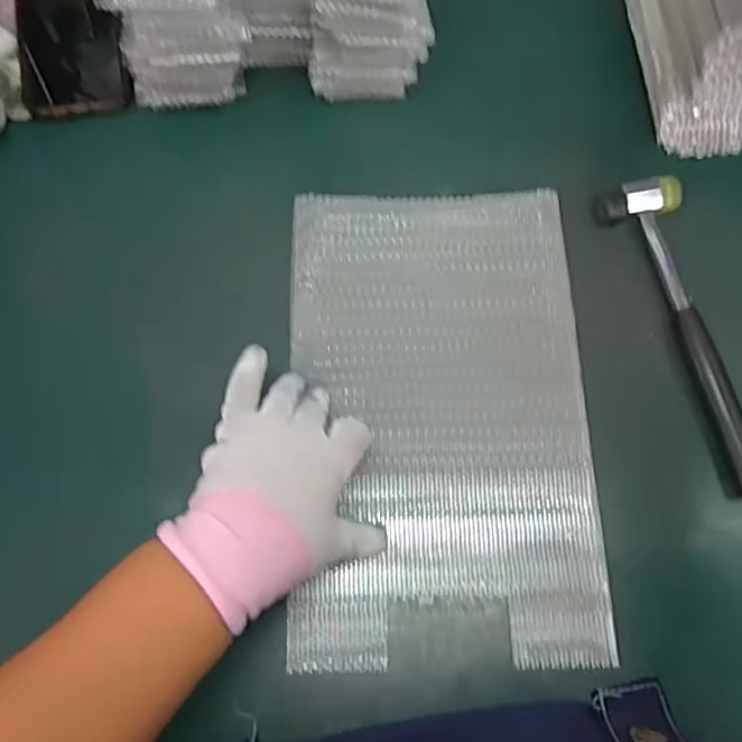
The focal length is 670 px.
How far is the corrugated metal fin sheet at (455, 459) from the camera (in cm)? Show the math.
Endpoints: (518, 191), (518, 670)
Actual size ≈ 32.6 cm
Apparent size = 670 - 191 = 479 px
Depth = focal length * actual size / apparent size = 670 * 32.6 / 479 = 45.6 cm
